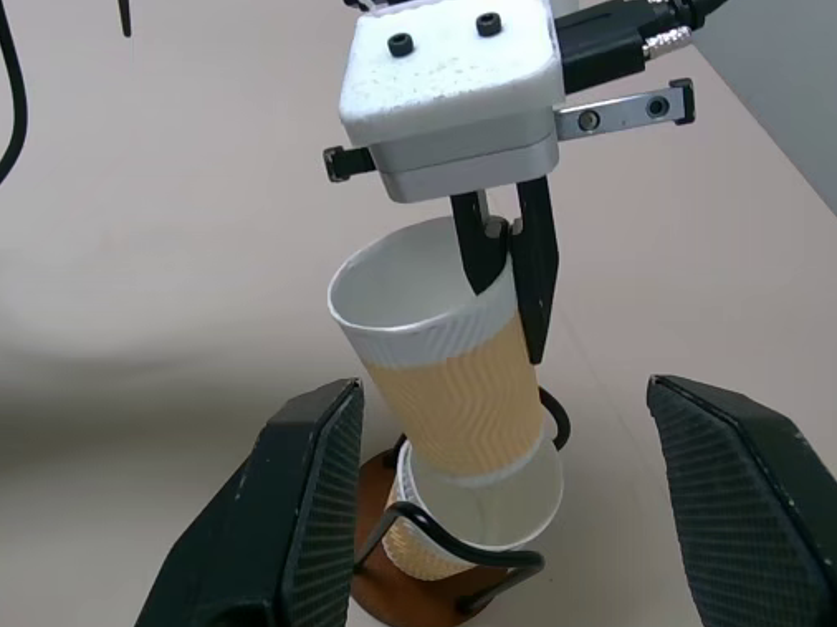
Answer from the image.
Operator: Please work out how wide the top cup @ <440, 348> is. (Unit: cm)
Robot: about 5.5 cm
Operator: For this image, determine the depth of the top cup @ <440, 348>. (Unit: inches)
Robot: about 8.3 in
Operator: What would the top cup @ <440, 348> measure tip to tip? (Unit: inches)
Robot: about 4.2 in
